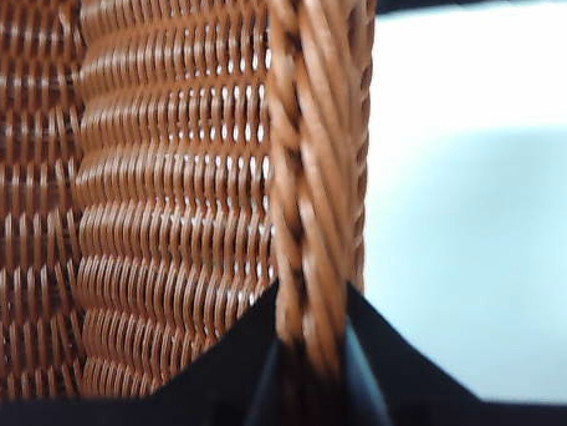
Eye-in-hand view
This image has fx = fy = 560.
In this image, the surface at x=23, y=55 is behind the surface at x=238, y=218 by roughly 1.9in.
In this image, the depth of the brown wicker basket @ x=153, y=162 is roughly 8.4in.
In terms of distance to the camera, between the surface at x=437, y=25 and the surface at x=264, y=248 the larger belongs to the surface at x=437, y=25.
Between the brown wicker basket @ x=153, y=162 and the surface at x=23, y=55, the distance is 3.1in.
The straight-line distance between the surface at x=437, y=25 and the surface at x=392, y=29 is 2.0in.
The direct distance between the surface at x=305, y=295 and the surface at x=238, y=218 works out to 3.4in.
